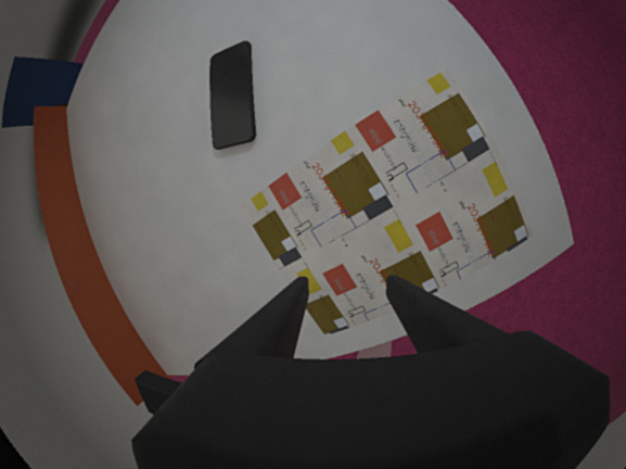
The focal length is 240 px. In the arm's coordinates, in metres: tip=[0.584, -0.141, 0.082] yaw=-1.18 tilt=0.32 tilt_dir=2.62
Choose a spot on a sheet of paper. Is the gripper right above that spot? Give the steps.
Sheet of paper: pixel (392, 205)
Where the gripper would land: (369, 234)
Error right in the picture ≈ 0.023 m
Error up in the picture ≈ 0.033 m
Picture right, in the arm's axes = (cos(yaw), sin(yaw)) = (cos(-1.18), sin(-1.18)) = (0.381, -0.925)
Picture up, in the arm's axes = (-sin(yaw), cos(yaw)) = (0.925, 0.381)
Move = error right × picture right + error up × picture up = 0.023 × (0.381, -0.925) + 0.033 × (0.925, 0.381) = (0.039, -0.009) m
Goal = tip + move = (0.584, -0.141) + (0.039, -0.009) = (0.623, -0.150) m
Length of the move = √(0.039² + (-0.009)²) = 0.040 m
Lined up (within 0.02 m)? 0.040 ≥ 0.02, so no
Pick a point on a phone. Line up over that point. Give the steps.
Phone: pixel (232, 97)
Where the gripper would land: (369, 234)
Error right in the picture ≈ -0.169 m
Error up in the picture ≈ 0.168 m
Picture right, in the arm's axes = (cos(yaw), sin(yaw)) = (cos(-1.18), sin(-1.18)) = (0.381, -0.925)
Picture up, in the arm's axes = (-sin(yaw), cos(yaw)) = (0.925, 0.381)
Move = error right × picture right + error up × picture up = -0.169 × (0.381, -0.925) + 0.168 × (0.925, 0.381) = (0.091, 0.220) m
Goal = tip + move = (0.584, -0.141) + (0.091, 0.220) = (0.675, 0.079) m
Length of the move = √(0.091² + 0.220²) = 0.238 m
Lined up before moving (within 0.02 m)? 0.238 ≥ 0.02, so no
